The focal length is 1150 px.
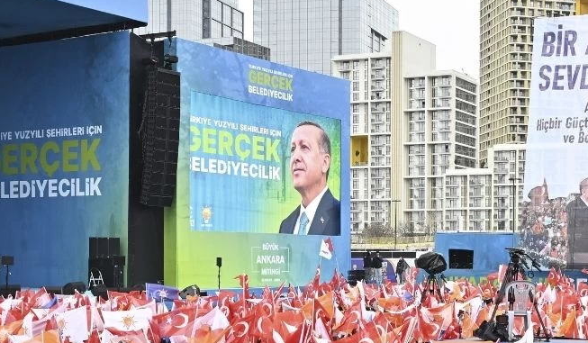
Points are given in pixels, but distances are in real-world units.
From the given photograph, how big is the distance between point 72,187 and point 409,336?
808 inches

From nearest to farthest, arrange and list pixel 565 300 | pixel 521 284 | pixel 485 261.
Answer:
pixel 521 284
pixel 565 300
pixel 485 261

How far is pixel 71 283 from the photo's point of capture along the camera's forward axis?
30.0m

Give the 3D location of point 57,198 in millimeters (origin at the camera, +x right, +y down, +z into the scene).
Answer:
(-6696, 765, 32371)

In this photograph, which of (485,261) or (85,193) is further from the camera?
(485,261)

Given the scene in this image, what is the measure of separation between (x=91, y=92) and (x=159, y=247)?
470 cm

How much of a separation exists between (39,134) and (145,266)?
517 cm

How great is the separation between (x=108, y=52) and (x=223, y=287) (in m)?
7.49

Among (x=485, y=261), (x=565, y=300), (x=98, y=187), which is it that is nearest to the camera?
(x=565, y=300)

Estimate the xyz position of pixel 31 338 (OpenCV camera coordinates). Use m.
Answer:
(-2.47, 1.57, 10.71)

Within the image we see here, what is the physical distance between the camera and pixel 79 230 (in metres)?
31.7

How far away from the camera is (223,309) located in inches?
627

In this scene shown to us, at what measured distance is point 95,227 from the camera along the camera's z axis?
1236 inches

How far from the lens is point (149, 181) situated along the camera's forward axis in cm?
3053

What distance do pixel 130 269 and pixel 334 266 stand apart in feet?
29.2

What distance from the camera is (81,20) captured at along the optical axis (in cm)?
3137

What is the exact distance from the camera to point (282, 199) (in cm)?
3550

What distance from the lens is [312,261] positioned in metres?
36.3

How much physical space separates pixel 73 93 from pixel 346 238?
425 inches

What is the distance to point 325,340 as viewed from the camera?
12507mm

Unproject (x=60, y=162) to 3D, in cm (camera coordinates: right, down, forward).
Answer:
(-659, -25, 3239)

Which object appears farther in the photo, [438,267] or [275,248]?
[275,248]

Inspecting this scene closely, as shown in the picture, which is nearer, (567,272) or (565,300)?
(565,300)
